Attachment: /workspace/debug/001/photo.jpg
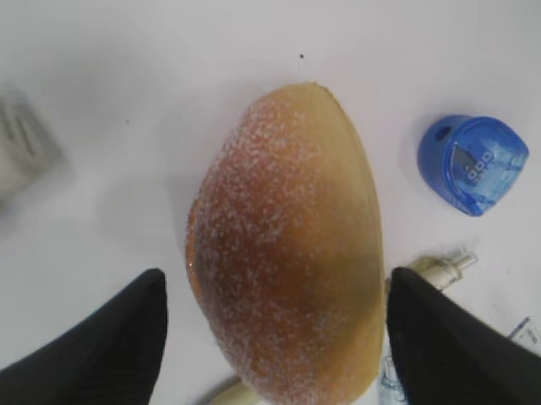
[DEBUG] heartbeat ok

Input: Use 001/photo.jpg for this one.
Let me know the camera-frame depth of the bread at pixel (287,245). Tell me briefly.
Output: Roughly 10.4 cm.
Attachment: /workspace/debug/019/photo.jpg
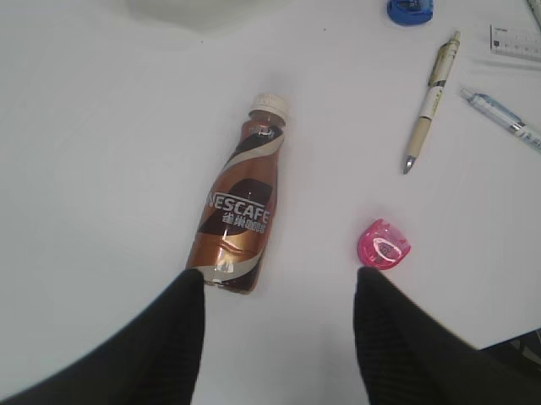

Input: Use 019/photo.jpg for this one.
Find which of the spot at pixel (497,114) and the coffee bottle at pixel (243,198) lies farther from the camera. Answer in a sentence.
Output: The spot at pixel (497,114) is deeper.
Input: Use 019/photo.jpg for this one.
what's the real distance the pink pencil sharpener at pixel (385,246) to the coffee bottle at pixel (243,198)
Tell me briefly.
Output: Roughly 12.7 cm in a straight line.
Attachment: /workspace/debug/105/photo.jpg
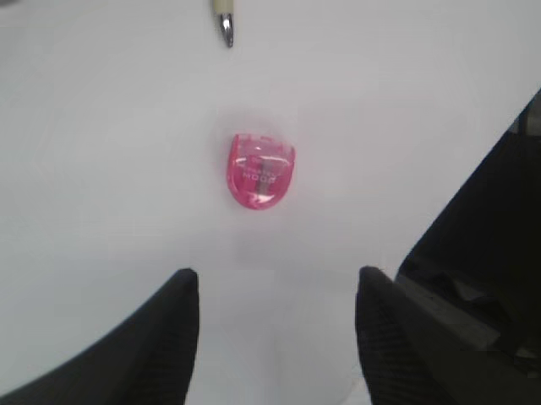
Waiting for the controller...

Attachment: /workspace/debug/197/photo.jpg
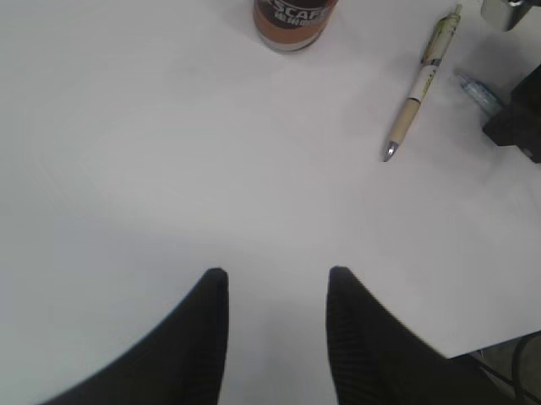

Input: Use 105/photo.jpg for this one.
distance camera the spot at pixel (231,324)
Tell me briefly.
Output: Maybe 25.0 cm.
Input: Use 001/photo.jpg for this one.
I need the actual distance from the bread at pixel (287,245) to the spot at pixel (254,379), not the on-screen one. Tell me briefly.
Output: Straight line: 4.2 cm.
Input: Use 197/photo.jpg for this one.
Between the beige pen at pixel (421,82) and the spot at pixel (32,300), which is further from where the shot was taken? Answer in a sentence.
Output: The beige pen at pixel (421,82) lies farther out.
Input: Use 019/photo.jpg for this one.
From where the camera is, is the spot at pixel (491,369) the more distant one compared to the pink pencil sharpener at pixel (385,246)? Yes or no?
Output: no
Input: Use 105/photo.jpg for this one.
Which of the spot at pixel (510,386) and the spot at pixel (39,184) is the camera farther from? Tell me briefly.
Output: Looks like the spot at pixel (39,184).
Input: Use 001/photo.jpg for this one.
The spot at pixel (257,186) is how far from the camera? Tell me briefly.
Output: About 10.7 cm from the camera.
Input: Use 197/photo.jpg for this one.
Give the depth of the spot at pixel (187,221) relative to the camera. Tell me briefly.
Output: Roughly 30.8 cm from the viewpoint.
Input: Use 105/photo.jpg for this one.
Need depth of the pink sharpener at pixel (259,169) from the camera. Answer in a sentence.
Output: The camera is 22.5 cm from the pink sharpener at pixel (259,169).
